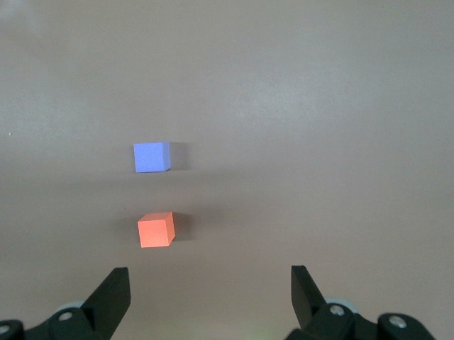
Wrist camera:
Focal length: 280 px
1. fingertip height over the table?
~46.5 cm
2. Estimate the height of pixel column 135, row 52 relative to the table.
~0.0 cm
